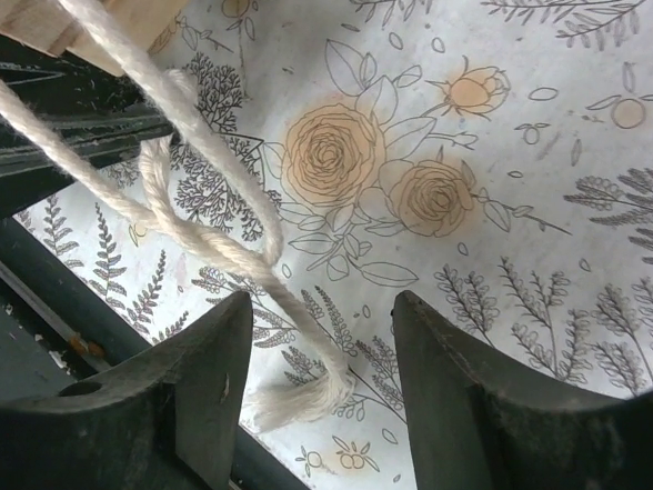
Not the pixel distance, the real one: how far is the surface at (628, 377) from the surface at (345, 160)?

Approx. 116 mm.

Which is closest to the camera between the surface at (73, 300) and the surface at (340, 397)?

The surface at (340, 397).

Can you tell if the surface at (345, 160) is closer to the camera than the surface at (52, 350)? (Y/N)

Y.

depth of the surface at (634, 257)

Approx. 146 mm.

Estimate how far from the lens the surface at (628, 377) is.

Approx. 146 mm.

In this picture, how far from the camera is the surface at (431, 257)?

Approx. 166 mm.

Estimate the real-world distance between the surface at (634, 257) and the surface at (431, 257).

Approx. 61 mm.

